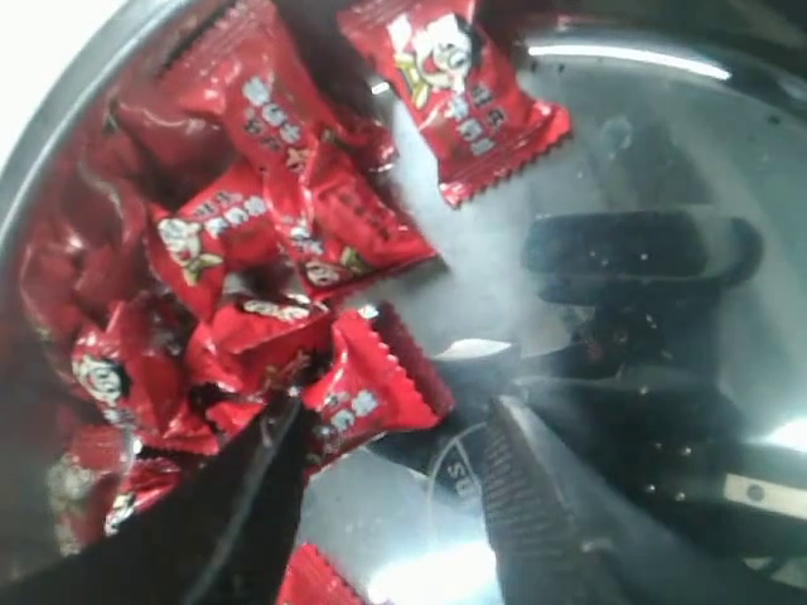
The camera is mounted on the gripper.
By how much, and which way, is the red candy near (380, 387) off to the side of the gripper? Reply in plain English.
0.004 metres to the left to line up with the red candy near (380, 387).
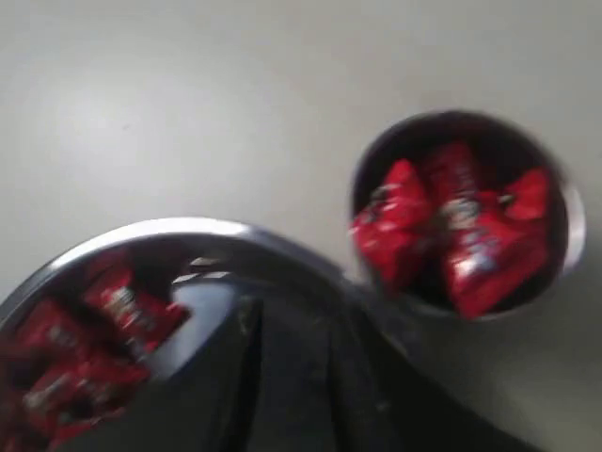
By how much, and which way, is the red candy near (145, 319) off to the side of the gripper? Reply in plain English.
0.072 metres to the left to line up with the red candy near (145, 319).
